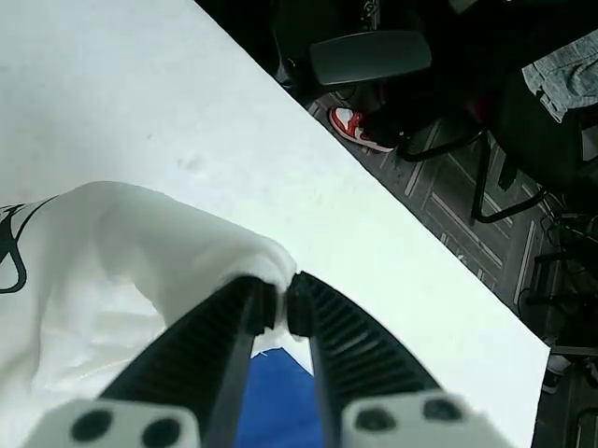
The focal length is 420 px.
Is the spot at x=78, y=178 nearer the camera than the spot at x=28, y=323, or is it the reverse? spot at x=28, y=323
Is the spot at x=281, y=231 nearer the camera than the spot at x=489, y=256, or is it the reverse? spot at x=281, y=231
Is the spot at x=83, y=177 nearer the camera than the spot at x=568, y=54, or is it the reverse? spot at x=83, y=177
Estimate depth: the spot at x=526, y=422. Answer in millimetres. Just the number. 530
